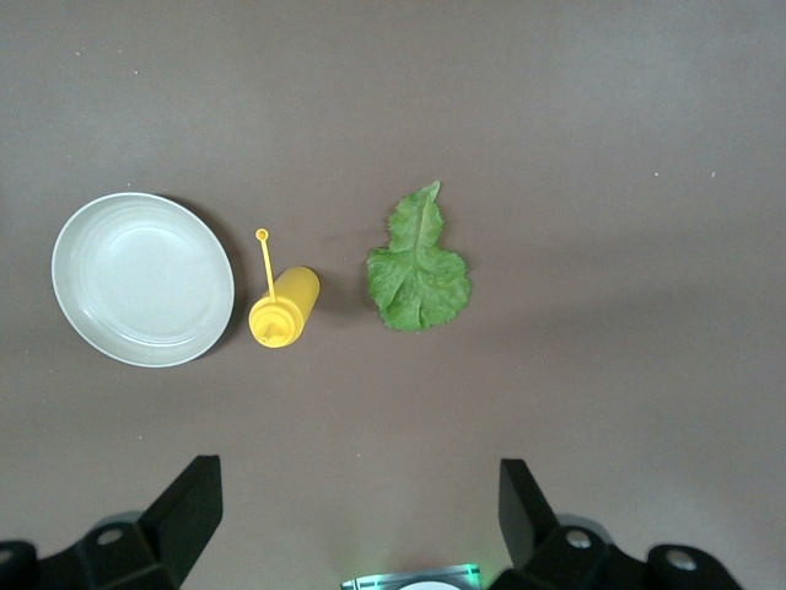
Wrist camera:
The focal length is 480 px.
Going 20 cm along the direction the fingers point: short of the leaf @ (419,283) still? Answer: yes
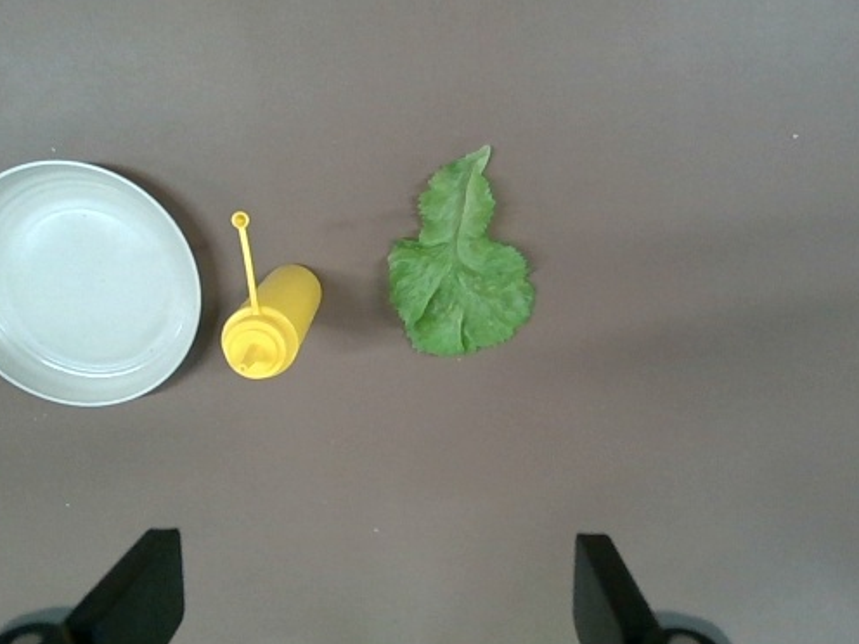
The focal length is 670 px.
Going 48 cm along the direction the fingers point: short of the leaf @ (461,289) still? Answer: no
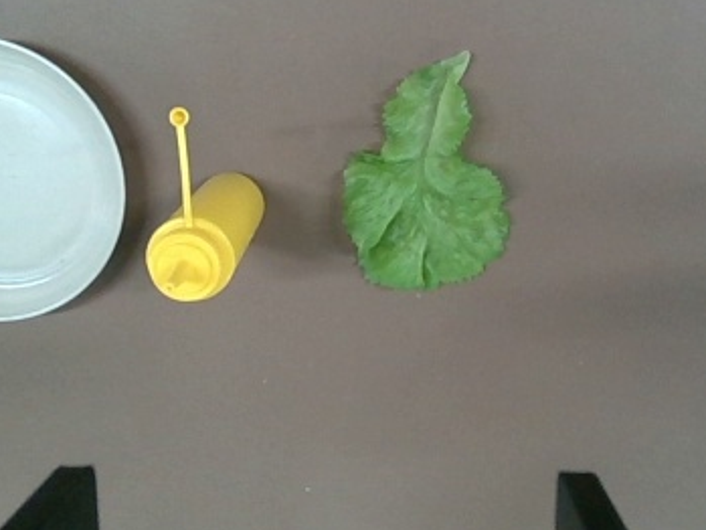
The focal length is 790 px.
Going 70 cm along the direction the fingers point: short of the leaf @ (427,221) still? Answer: no
